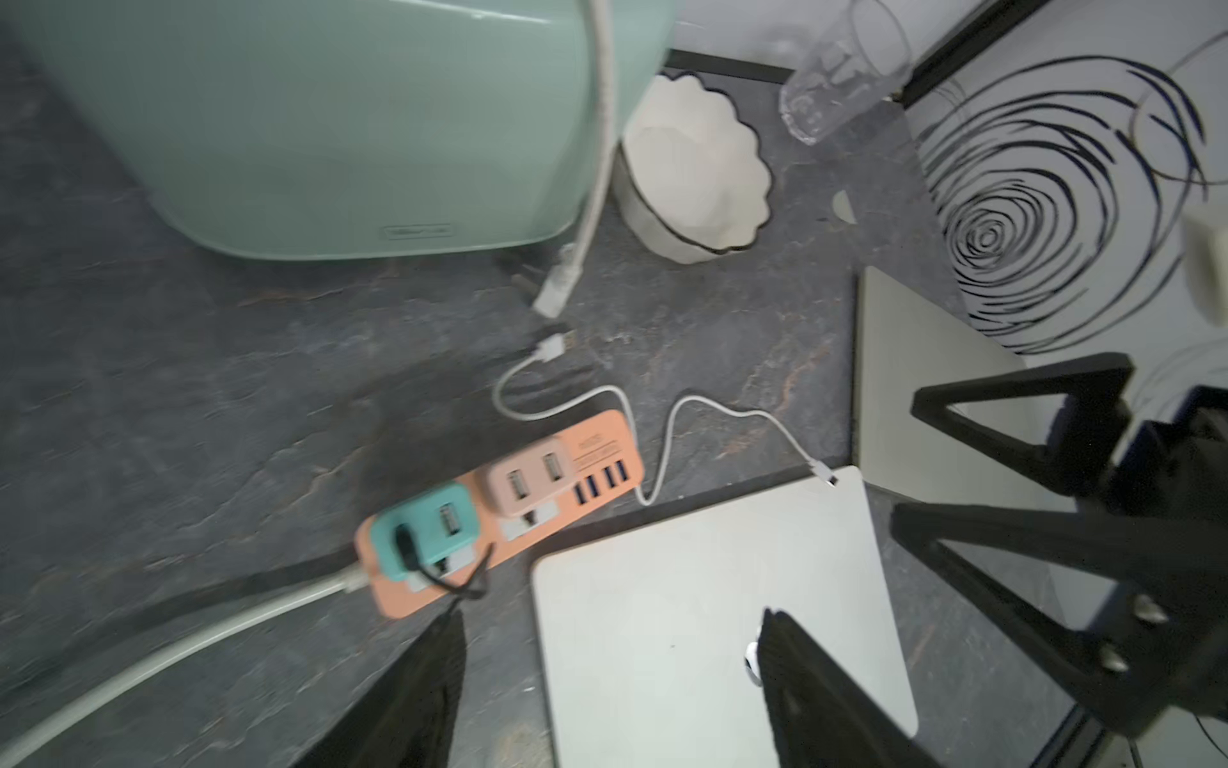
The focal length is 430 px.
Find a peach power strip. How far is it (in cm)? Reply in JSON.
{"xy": [598, 443], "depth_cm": 26.7}
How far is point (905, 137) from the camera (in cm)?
55.0
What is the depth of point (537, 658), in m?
0.259
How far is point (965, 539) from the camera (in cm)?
15.0
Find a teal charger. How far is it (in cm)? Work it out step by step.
Position in the image: (437, 516)
Endpoints: (411, 499), (438, 562)
Span in the image = sqrt((438 - 411)**2 + (562 - 499)**2) = 69 px
True span ~ 2.7 cm
Distance from the camera = focal length * true span / span in the image = 430 * 2.7 / 69 = 16.8 cm
